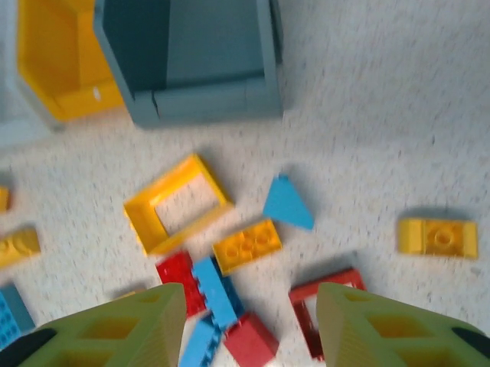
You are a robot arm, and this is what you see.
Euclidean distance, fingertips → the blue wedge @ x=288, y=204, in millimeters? 187 millimeters
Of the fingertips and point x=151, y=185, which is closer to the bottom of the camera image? the fingertips
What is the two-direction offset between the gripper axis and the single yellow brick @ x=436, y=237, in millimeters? right: 161 millimeters, down: 79 millimeters
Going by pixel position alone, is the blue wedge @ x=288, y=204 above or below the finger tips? above
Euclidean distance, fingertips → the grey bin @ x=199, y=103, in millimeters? 230 millimeters
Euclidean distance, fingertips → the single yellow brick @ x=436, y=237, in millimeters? 228 millimeters
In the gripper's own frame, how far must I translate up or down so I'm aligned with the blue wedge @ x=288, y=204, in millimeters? down: 64 millimeters
